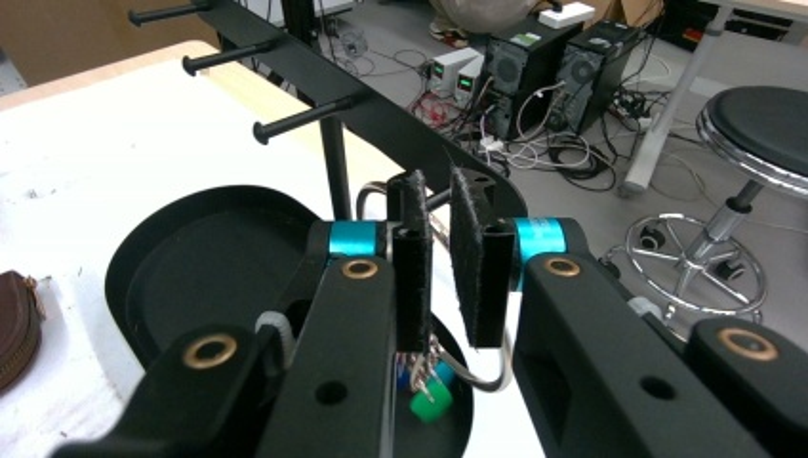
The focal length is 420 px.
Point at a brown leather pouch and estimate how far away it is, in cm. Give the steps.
Location: (21, 308)
Endpoints: (21, 277), (21, 373)
Size in the image = 373 - 277 = 96 px
True size ≈ 6.7 cm
Depth = focal length * true size / size in the image = 420 * 6.7 / 96 = 29.3 cm
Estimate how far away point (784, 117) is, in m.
0.758
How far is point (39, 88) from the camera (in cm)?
55.2
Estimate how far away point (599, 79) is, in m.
1.444
